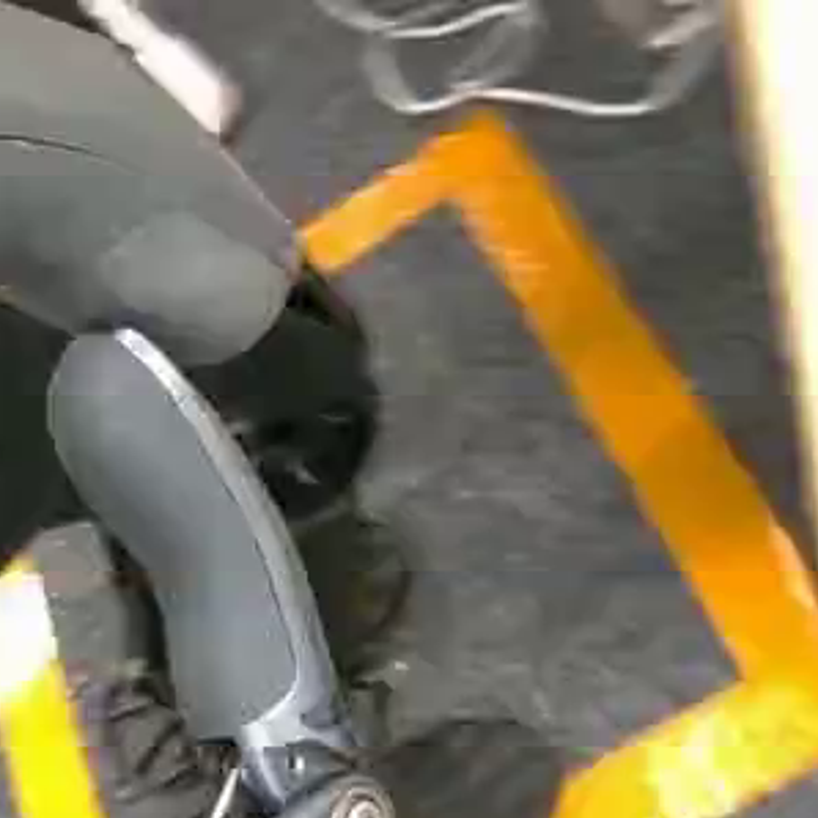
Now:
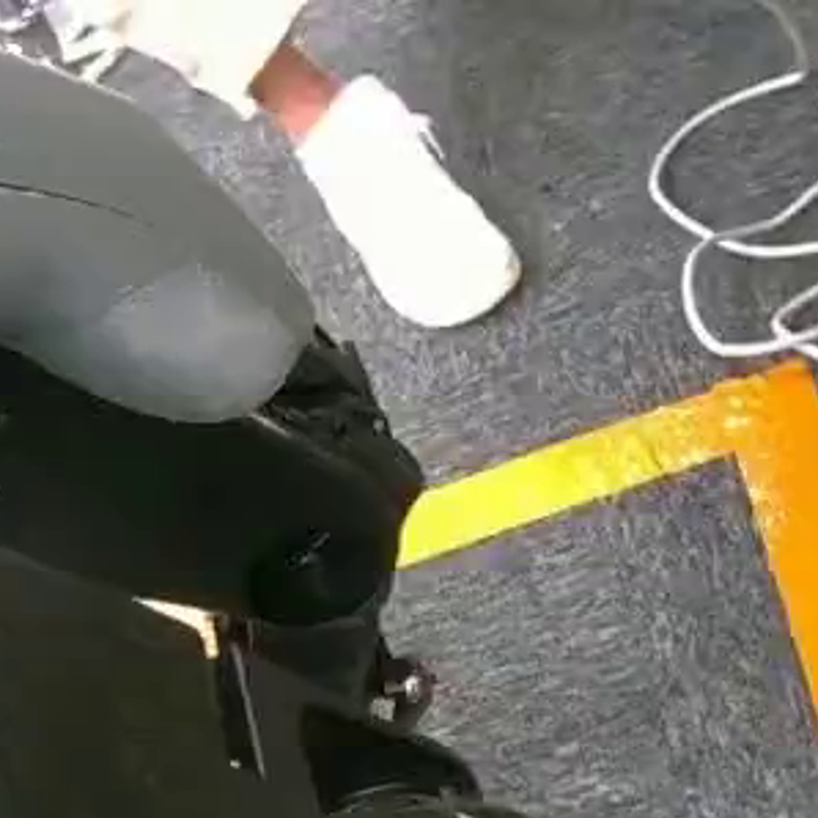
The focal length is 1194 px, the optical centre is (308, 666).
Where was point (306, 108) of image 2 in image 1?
out of view
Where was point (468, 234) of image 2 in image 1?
[180, 74]
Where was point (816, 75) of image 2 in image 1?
out of view
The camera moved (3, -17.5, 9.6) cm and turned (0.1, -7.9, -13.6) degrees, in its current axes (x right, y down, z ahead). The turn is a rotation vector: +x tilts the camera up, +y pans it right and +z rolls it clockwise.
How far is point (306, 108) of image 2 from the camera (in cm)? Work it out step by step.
Match in image 1: out of view, so can't triangulate
Estimated depth ≈ 103.5 cm
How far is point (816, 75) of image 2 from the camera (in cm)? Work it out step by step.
Match in image 1: out of view, so can't triangulate
Estimated depth ≈ 95.4 cm
